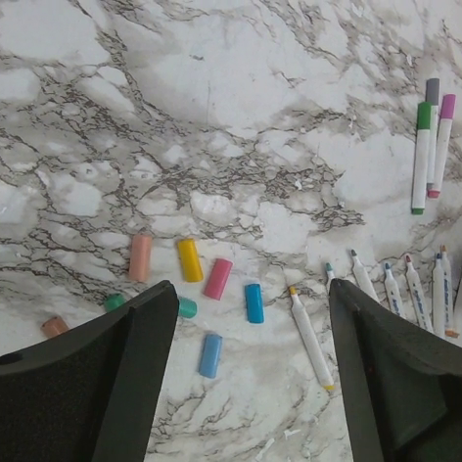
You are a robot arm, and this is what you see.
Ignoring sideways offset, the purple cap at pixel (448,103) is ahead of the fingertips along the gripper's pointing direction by 320 millimetres.
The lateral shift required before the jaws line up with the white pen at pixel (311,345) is 45 millimetres right.
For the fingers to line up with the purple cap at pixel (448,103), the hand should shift 216 millimetres right.
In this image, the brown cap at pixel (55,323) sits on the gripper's left.
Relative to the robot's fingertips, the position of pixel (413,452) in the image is lower.
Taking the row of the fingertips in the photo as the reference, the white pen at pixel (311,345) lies below it.
